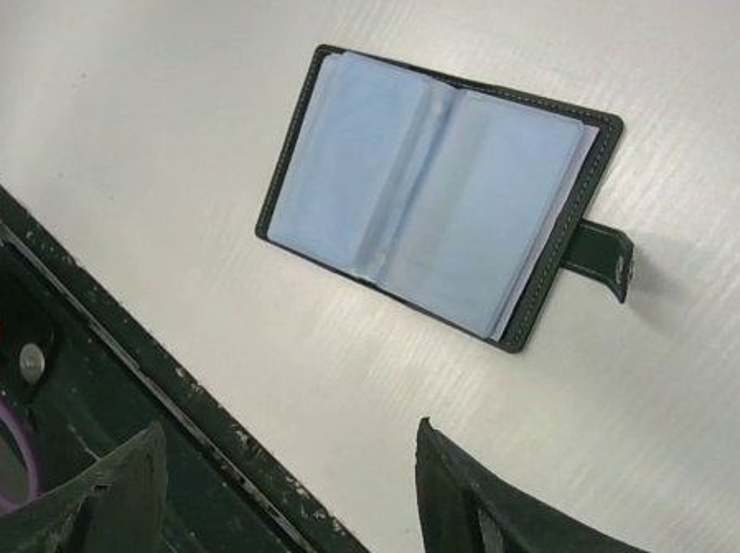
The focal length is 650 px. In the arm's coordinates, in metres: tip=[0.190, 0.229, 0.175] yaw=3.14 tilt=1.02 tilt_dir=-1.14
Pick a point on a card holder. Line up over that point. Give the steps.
Card holder: pixel (440, 190)
Spot straight below the gripper: (509, 404)
Offset right in the image ≈ -0.026 m
Offset up in the image ≈ 0.096 m
Image right, in the arm's axes = (cos(yaw), sin(yaw)) = (cos(3.14), sin(3.14)) = (-1.000, 0.002)
Image up, in the arm's axes = (-sin(yaw), cos(yaw)) = (-0.002, -1.000)
Move = offset right * image right + offset up * image up = -0.026 * (-1.000, 0.002) + 0.096 * (-0.002, -1.000) = (0.026, -0.096) m
Goal = tip + move = (0.190, 0.229) + (0.026, -0.096) = (0.216, 0.133) m
Distance to move = sqrt(0.026^2 + (-0.096)^2) = 0.099 m
Lined up before the move (within 0.02 m)? 0.099 >= 0.02, so no
